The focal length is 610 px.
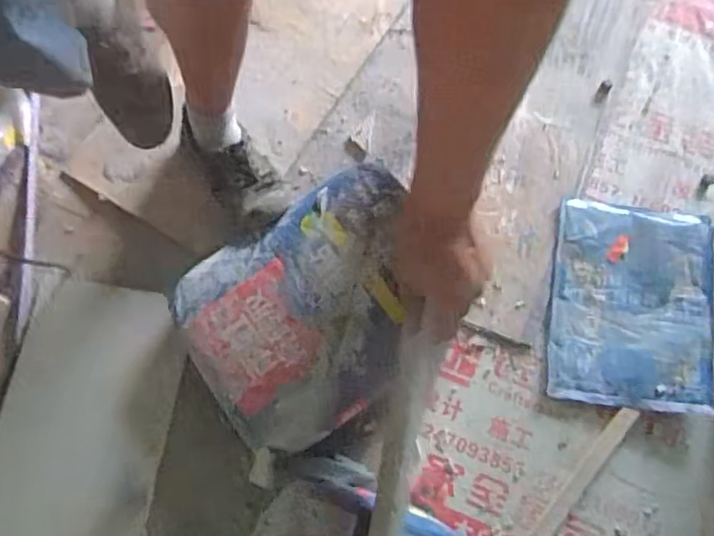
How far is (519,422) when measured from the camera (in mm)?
921

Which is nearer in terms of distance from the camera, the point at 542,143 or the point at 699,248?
the point at 699,248

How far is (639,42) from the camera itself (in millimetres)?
1134

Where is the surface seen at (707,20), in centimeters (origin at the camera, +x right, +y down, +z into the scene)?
(63.8, -44.8, 113.4)

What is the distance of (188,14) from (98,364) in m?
0.54

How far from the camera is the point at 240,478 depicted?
858 millimetres

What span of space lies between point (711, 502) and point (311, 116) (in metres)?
0.88

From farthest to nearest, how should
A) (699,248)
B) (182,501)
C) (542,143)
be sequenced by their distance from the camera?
1. (542,143)
2. (699,248)
3. (182,501)

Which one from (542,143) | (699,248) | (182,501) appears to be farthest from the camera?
(542,143)

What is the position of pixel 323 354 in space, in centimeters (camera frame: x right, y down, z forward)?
(-4.9, 12.4, 87.6)

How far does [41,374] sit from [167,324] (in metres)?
0.21

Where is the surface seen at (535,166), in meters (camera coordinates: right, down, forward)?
(0.304, -0.172, 1.055)

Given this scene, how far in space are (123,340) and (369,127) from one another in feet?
1.76

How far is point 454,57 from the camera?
35.3 cm

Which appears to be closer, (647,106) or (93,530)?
(93,530)

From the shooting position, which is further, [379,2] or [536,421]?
[379,2]

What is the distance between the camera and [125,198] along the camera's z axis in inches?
41.01

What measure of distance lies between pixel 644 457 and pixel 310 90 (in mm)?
808

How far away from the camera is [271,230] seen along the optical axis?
93.6cm

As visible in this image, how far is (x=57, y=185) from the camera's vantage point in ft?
3.41

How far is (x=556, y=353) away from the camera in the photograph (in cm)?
94.5

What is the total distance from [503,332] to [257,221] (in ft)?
1.39

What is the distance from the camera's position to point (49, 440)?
924 millimetres
